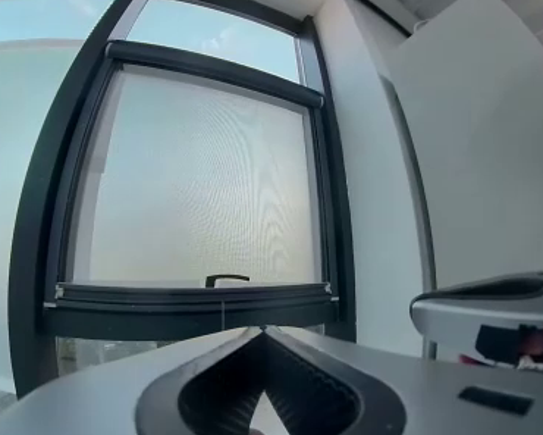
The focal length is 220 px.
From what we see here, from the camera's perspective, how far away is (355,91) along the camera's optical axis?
0.774 meters

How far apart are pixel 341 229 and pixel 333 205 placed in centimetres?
9.6

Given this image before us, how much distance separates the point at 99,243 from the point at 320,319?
71.2 centimetres

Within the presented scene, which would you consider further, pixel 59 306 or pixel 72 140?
pixel 72 140

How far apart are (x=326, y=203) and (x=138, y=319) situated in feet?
2.224

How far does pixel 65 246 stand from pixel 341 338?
0.850 meters

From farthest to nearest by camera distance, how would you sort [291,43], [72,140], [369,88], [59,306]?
[291,43] > [369,88] > [72,140] > [59,306]

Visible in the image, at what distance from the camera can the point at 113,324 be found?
43.0 centimetres

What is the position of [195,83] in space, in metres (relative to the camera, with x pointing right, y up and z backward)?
(-0.274, 0.499, -0.725)

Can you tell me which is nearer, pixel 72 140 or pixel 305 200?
pixel 72 140

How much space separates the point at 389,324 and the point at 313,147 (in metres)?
0.678

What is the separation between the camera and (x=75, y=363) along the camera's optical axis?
0.397 m

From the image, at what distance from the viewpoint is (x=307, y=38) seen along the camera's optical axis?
41.03 inches

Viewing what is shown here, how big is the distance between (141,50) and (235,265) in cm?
77.1

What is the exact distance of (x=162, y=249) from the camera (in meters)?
0.578

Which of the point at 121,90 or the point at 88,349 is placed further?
the point at 121,90

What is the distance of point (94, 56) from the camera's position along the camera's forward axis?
1.576ft

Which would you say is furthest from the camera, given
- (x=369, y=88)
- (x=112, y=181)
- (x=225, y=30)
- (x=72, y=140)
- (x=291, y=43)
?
(x=291, y=43)

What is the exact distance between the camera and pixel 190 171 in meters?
0.667

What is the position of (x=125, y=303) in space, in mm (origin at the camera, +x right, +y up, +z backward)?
(-354, -209, -456)

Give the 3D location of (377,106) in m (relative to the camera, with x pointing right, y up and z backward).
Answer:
(0.361, 0.376, -0.674)

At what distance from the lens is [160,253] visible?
57.4 cm

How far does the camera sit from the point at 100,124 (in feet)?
1.788
